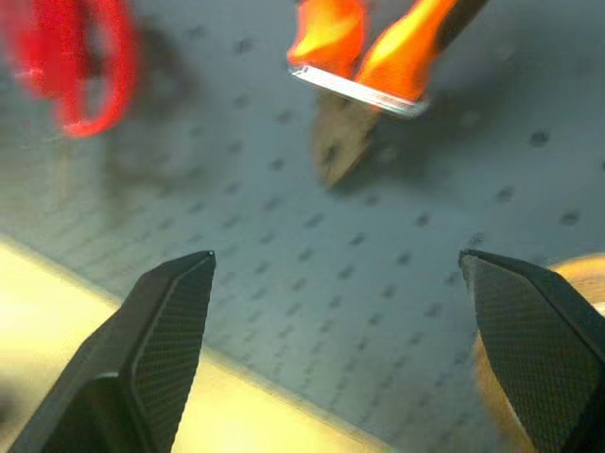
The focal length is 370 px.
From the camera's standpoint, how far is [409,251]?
0.600 feet

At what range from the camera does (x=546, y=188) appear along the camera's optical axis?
14.3cm

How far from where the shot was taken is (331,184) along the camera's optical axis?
17.8 cm

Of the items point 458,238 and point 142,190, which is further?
point 142,190

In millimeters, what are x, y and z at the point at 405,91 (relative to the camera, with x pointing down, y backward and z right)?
(-47, -129, 37)

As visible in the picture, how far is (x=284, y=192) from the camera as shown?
19.2cm

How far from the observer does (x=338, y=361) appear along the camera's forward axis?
0.825 ft

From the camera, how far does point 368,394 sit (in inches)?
10.17

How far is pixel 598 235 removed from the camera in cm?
14.6

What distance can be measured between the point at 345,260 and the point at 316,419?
15.8 cm

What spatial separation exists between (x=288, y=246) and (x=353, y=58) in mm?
109

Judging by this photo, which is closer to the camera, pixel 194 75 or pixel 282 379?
pixel 194 75

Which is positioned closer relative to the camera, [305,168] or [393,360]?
[305,168]

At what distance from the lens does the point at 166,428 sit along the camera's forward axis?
0.068 meters

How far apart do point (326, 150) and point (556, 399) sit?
12.5 centimetres

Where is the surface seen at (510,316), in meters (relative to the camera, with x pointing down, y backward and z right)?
(0.020, -0.080, 0.046)

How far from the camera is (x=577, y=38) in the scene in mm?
115

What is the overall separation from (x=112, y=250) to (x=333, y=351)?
0.597 ft

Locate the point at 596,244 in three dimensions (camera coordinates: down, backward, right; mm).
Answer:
(8, -148, 120)

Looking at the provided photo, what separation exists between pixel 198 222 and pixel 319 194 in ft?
0.275

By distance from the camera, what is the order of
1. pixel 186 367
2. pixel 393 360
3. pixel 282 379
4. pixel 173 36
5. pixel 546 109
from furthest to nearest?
pixel 282 379 > pixel 393 360 > pixel 173 36 > pixel 546 109 > pixel 186 367

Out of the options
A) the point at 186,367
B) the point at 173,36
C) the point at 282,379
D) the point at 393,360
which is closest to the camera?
the point at 186,367

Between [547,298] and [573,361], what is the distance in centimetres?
1.2
